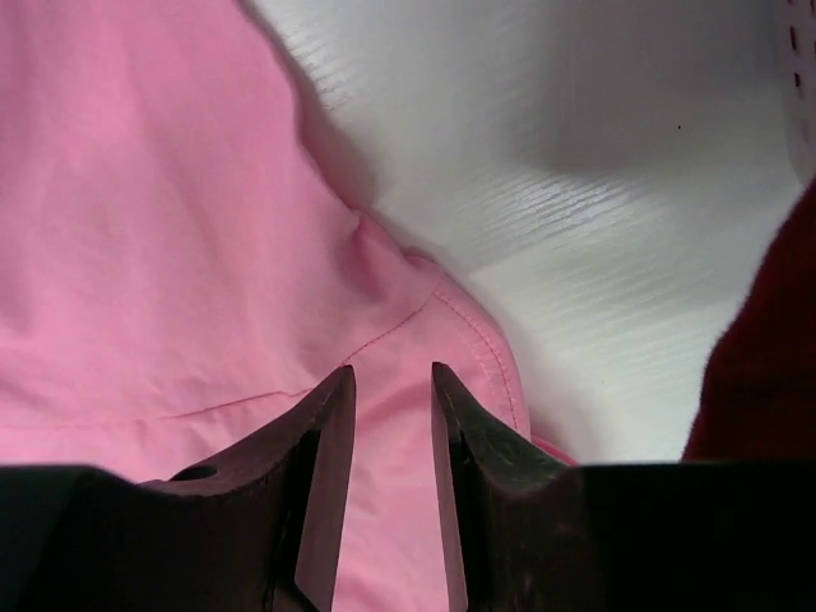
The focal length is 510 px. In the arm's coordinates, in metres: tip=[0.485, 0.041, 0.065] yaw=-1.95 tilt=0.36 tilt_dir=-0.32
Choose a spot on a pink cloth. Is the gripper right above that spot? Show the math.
Pink cloth: at (188, 277)
Spot straight below the gripper: (397, 325)
Gap right in the image ≈ -0.067 m
Gap up in the image ≈ 0.021 m
Image right, in the arm's axes = (cos(yaw), sin(yaw)) = (cos(-1.95), sin(-1.95)) = (-0.370, -0.929)
Image up, in the arm's axes = (-sin(yaw), cos(yaw)) = (0.929, -0.370)
Move = gap right × image right + gap up × image up = -0.067 × (-0.370, -0.929) + 0.021 × (0.929, -0.370) = (0.044, 0.054) m
New position = tip + move = (0.485, 0.041) + (0.044, 0.054) = (0.529, 0.095) m
Distance to move = √(0.044² + 0.054²) = 0.070 m
Lined up (within 0.02 m)? 0.070 ≥ 0.02, so no
